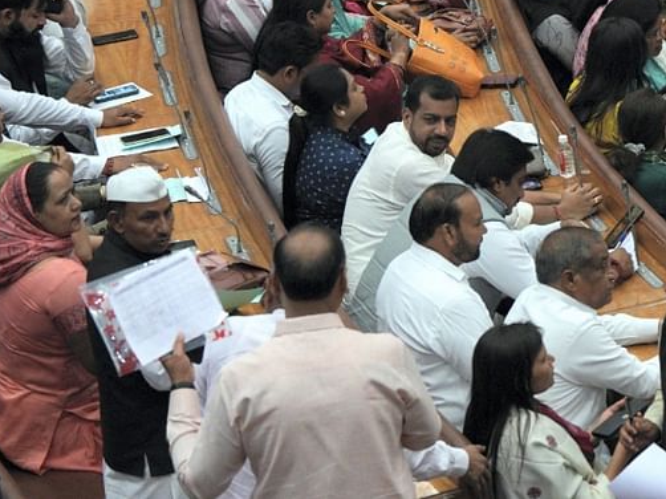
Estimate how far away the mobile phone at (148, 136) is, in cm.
1053.1
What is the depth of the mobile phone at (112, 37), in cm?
1166.4
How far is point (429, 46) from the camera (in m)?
11.234
